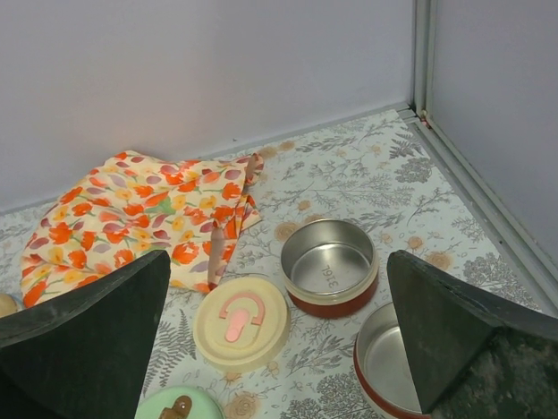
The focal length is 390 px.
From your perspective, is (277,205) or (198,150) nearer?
(277,205)

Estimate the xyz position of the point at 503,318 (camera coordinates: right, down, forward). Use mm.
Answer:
(47, 23, 81)

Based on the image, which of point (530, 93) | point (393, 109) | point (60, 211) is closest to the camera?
point (530, 93)

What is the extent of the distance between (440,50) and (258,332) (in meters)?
0.526

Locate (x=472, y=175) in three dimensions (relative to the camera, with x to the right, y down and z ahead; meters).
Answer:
(0.291, -0.050, 0.578)

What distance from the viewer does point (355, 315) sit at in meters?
0.445

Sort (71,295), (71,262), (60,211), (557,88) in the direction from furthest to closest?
(60,211), (71,262), (557,88), (71,295)

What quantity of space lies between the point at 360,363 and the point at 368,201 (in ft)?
0.872

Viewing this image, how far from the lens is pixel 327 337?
43.4 cm

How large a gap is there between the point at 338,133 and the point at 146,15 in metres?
0.366

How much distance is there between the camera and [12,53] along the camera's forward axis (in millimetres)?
593

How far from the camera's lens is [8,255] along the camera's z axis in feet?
2.171

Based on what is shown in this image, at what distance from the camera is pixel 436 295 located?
103 millimetres

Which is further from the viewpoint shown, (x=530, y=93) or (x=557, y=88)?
(x=530, y=93)

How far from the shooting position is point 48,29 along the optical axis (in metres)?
0.578

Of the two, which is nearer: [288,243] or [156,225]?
[288,243]

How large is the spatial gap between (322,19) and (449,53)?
0.684ft

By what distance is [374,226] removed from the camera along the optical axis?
0.533m

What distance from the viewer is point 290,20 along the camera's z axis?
62.3cm

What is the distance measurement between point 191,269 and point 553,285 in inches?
16.85

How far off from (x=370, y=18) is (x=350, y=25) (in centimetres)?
3.4

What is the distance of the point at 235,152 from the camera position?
75.1cm

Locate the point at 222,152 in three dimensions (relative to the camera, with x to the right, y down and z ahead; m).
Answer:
(-0.111, -0.111, 0.761)
